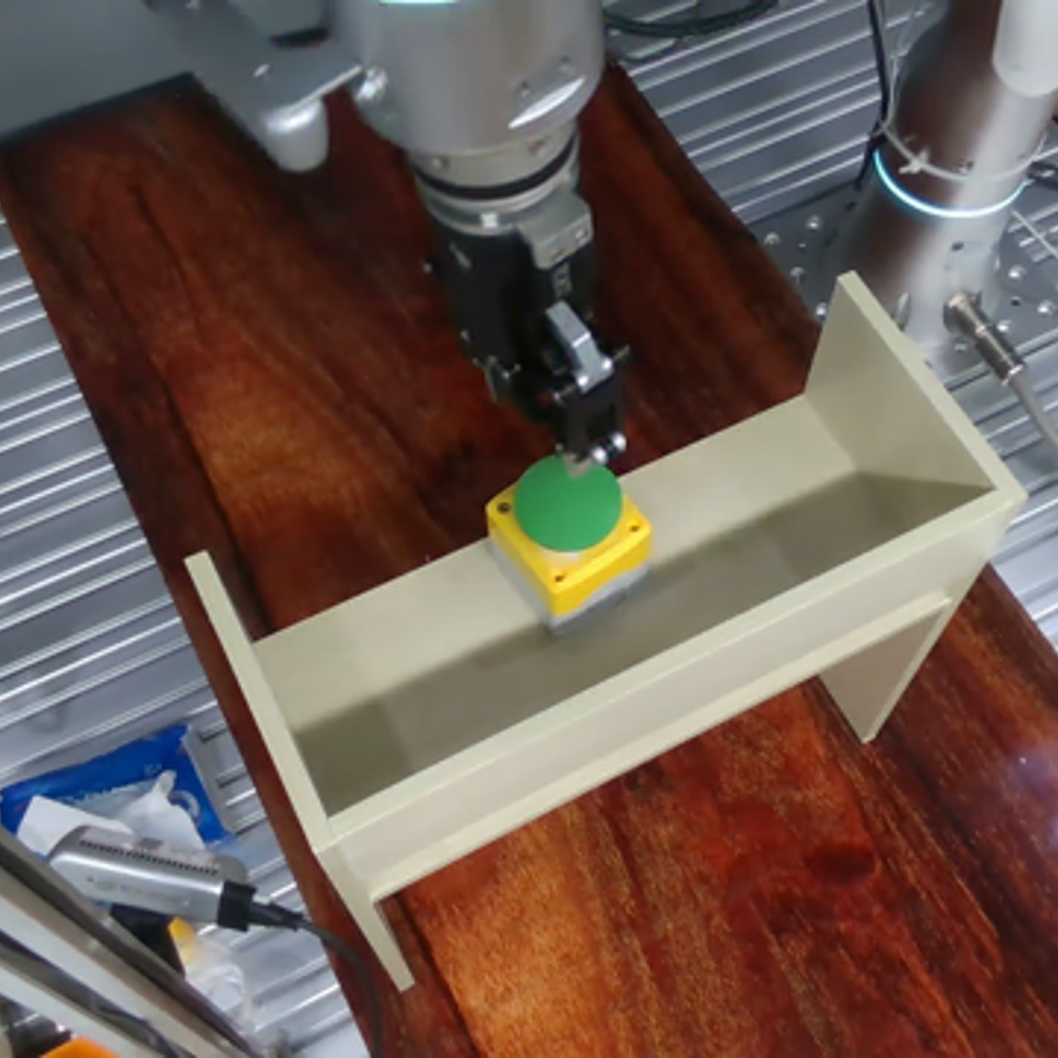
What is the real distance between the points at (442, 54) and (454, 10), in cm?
1.6
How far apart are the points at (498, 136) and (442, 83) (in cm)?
3.1
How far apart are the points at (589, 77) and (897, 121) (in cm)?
61.8
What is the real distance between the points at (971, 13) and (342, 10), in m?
0.604
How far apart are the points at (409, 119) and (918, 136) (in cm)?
65.3
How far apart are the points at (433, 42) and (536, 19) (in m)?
0.035
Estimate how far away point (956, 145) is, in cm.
101.4
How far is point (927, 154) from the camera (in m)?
1.035
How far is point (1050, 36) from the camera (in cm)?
91.0
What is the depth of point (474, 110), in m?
0.467
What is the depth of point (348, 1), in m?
0.442
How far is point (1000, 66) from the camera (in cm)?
93.9
